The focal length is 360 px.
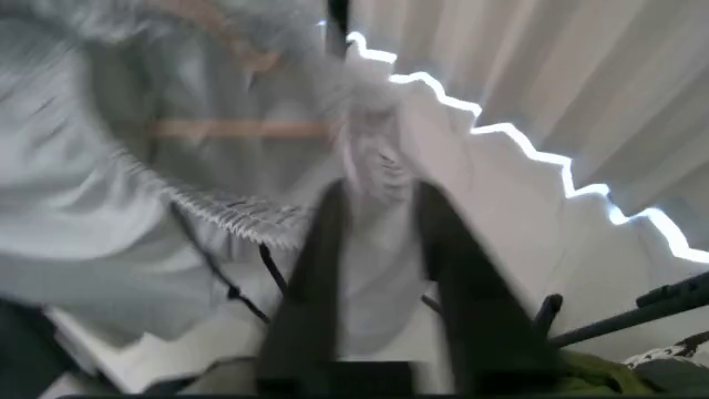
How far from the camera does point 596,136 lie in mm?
1164

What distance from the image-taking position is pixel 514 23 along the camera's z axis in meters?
1.125

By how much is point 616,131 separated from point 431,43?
71.6 centimetres

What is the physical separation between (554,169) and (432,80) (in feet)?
1.956

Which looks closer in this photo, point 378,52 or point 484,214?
point 484,214

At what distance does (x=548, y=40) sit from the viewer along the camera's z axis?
1.090m

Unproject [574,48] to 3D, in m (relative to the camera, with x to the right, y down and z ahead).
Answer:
(0.666, -0.450, 1.054)

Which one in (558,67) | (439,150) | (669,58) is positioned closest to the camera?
(669,58)

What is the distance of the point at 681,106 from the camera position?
3.109 ft

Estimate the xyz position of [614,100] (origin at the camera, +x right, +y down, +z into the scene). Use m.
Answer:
(0.790, -0.296, 1.058)

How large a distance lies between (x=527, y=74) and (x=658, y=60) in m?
0.355

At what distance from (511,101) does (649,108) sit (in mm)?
414

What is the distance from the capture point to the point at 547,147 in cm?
131.4

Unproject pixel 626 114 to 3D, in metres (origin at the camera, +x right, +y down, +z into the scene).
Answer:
(0.825, -0.252, 1.056)

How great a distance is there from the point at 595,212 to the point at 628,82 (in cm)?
44.3

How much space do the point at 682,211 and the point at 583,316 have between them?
0.512m

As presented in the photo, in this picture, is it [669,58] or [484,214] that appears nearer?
[669,58]

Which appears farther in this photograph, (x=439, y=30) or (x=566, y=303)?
(x=439, y=30)

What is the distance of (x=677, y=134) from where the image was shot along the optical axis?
0.996 meters

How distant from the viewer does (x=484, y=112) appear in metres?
1.373

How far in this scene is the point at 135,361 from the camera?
90.6cm

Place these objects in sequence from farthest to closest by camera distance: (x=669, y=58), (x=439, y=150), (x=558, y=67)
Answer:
(x=439, y=150), (x=558, y=67), (x=669, y=58)

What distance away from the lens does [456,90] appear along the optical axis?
4.718ft
